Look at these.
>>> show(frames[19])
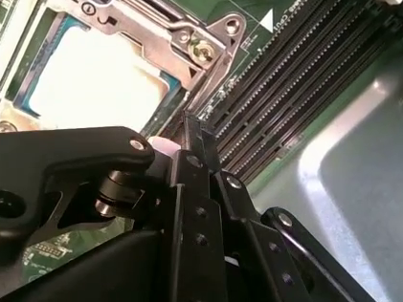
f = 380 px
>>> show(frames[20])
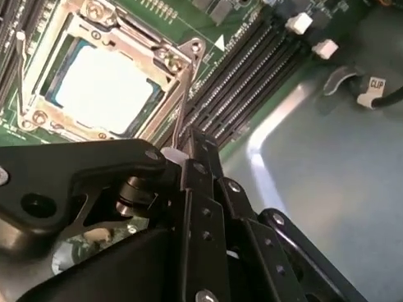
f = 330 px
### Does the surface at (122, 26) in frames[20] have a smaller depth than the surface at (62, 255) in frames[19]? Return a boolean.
true

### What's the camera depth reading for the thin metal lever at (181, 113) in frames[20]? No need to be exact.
193 millimetres

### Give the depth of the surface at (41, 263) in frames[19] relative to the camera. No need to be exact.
203 millimetres

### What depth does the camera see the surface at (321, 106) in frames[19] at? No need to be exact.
161 millimetres

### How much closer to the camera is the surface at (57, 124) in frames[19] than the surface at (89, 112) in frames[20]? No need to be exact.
36 millimetres

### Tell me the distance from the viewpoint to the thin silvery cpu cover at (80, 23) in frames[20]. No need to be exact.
151 millimetres

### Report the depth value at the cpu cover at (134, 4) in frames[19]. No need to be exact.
123 millimetres

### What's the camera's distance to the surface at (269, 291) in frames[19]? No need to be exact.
78 millimetres

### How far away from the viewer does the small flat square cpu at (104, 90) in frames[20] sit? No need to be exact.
172 millimetres

